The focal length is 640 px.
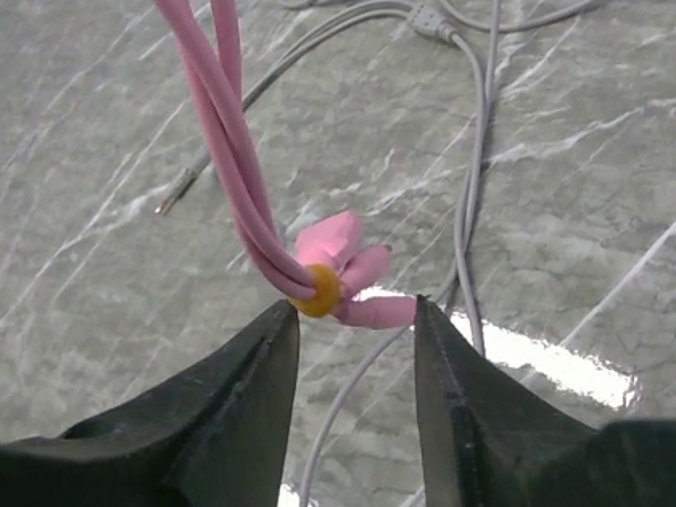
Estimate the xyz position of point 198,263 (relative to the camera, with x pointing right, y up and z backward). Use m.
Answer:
(-0.077, -0.005, -0.359)

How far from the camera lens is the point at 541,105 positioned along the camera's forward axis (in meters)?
0.28

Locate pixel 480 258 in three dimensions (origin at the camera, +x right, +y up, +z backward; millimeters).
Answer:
(62, -2, -271)

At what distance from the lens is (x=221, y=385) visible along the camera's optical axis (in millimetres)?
95

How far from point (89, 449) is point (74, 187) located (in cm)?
42.3

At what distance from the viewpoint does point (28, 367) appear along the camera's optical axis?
0.41 metres

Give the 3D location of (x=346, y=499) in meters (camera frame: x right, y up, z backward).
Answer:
(0.004, -0.102, -0.263)

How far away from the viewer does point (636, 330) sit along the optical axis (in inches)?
8.94

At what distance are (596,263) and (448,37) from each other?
0.14 metres

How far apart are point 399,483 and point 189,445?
19.7 cm

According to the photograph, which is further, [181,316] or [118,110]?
[118,110]

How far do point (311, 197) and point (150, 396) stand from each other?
24.6 cm

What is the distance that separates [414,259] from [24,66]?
0.45m

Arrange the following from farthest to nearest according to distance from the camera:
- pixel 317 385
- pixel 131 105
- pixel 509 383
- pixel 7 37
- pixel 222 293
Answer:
1. pixel 7 37
2. pixel 131 105
3. pixel 222 293
4. pixel 317 385
5. pixel 509 383

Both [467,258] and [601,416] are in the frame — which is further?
[467,258]

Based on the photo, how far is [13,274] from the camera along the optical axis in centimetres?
45.2

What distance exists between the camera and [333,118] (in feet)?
1.14

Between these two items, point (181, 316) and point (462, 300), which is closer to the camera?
point (462, 300)

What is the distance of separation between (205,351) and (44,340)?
137 mm

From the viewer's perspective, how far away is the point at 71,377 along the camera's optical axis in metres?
0.38

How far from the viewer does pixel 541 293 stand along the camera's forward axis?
0.823 feet

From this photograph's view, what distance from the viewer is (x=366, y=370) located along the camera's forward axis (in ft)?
0.92

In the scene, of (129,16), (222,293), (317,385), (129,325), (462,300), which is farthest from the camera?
(129,16)
